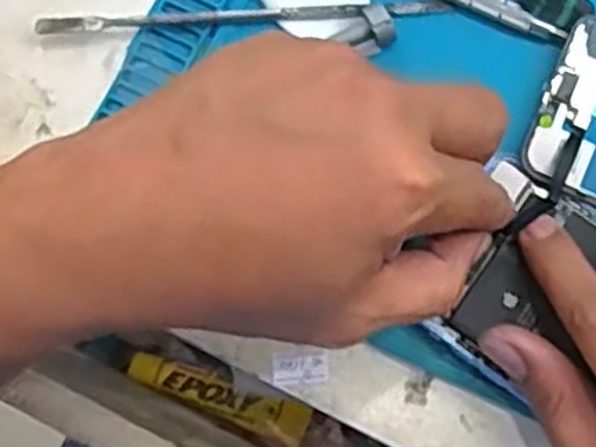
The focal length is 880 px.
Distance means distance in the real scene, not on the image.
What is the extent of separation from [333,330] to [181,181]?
66 millimetres

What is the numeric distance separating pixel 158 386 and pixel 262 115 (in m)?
0.226

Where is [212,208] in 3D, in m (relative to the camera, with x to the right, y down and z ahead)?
(-0.022, -0.005, 0.249)

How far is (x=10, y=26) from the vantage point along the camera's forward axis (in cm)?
38.2

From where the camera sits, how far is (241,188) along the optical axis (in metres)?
0.248

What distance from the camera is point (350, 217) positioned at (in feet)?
0.799

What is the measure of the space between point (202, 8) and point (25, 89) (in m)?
0.078

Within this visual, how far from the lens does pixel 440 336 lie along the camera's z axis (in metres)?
0.333

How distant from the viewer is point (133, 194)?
0.840 feet

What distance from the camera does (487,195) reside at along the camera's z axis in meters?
0.281

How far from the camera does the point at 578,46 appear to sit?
0.332m

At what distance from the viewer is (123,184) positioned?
0.258m

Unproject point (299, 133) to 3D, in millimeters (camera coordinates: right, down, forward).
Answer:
(1, -26, 248)

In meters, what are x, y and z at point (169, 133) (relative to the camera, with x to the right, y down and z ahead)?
(-0.035, -0.026, 0.258)

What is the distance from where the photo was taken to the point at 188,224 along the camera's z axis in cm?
25.0
